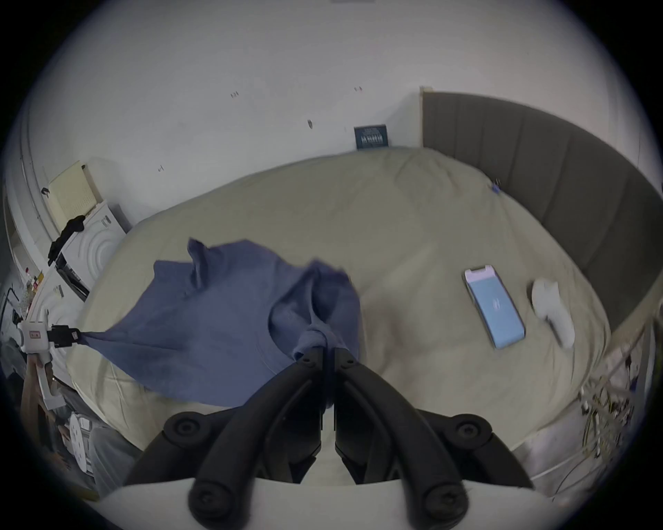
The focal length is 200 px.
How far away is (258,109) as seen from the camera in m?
0.732

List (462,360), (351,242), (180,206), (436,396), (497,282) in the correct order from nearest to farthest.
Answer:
(436,396) → (462,360) → (497,282) → (351,242) → (180,206)

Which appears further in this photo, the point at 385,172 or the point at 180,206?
the point at 180,206

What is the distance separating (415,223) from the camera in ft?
1.267

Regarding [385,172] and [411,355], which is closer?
[411,355]

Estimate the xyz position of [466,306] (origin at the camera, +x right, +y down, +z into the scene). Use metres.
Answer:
(0.204, 0.062, 0.248)

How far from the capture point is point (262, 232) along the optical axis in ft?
1.536

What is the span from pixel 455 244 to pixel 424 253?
0.075 metres

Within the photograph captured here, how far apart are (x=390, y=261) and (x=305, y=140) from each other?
878 millimetres

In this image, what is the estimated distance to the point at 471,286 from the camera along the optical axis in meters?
0.265

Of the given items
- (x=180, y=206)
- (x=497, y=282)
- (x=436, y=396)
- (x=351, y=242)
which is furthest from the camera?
(x=180, y=206)

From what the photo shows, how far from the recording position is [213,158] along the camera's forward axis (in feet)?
2.851

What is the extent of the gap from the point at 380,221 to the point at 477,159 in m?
0.462

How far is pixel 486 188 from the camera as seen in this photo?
41.2cm

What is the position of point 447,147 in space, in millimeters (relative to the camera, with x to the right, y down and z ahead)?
(476, -487, 624)

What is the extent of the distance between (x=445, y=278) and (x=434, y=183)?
34.7 centimetres

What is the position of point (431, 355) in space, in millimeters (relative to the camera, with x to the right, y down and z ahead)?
(130, 117, 216)

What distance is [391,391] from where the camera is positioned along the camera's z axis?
0.065 m

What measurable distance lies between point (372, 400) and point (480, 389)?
0.228 metres

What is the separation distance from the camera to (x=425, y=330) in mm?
242

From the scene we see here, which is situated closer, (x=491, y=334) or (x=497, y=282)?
(x=491, y=334)

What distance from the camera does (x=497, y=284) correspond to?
0.253 meters

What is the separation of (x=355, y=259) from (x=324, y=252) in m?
0.066
